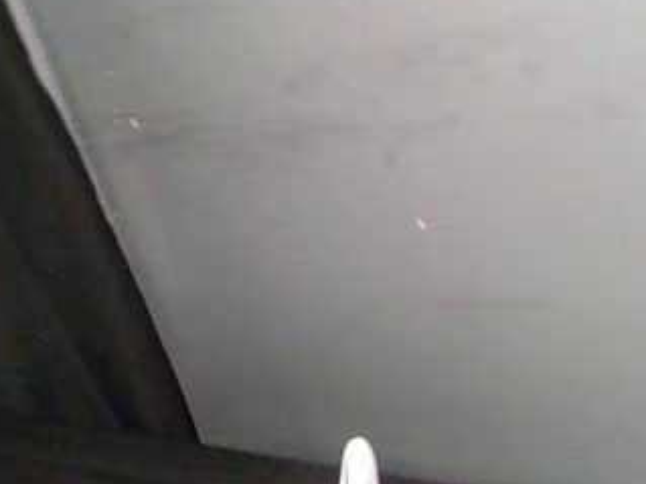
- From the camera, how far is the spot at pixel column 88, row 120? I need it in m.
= 0.946
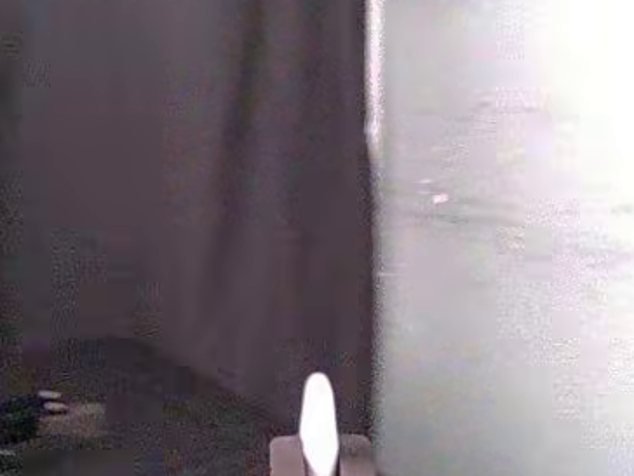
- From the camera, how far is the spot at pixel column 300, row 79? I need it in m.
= 0.873
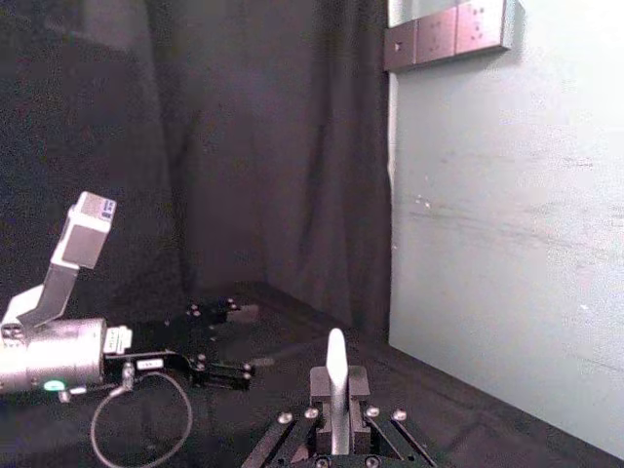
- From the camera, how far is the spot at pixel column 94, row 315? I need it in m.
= 0.741
